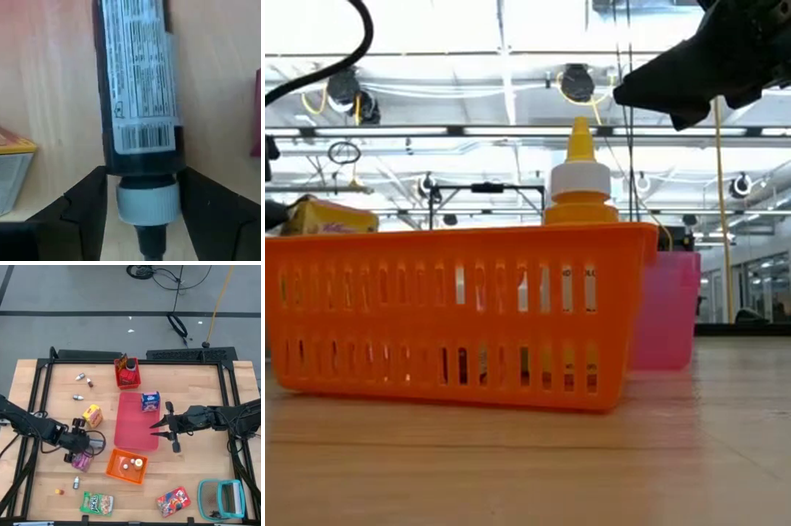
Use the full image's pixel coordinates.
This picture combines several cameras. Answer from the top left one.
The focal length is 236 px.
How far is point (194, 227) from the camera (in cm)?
8.8
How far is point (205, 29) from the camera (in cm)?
11.7
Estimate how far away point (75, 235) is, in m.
0.06
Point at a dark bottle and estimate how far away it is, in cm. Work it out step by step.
Pixel: (139, 87)
Edge pixels: (102, 132), (180, 125)
Span in pixels = sqrt((180 - 102)**2 + (132 - 125)**2) = 78 px
Physical span ~ 3.0 cm
Depth = focal length * physical span / span in pixels = 236 * 3.0 / 78 = 9.1 cm
